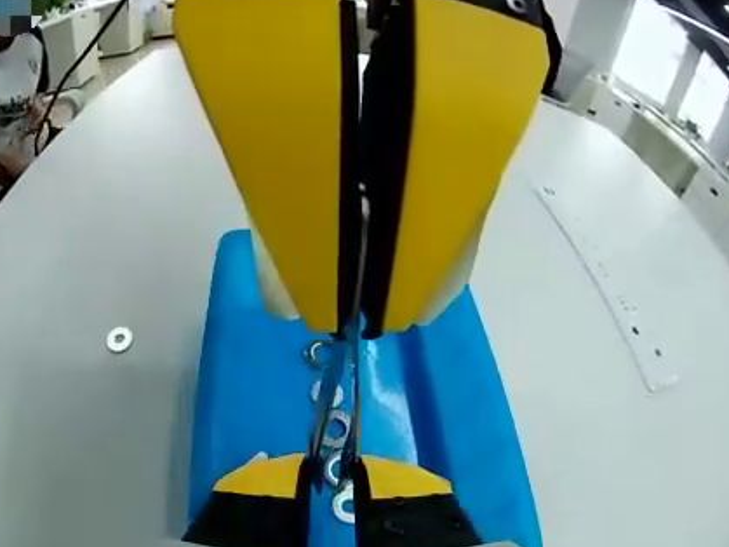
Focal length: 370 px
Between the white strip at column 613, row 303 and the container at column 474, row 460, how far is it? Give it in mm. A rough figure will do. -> 235 mm.
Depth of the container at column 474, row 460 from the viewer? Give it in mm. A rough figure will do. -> 141 mm.
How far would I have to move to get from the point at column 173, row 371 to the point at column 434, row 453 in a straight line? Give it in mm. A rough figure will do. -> 138 mm.
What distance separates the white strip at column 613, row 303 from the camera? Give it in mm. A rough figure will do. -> 282 mm.
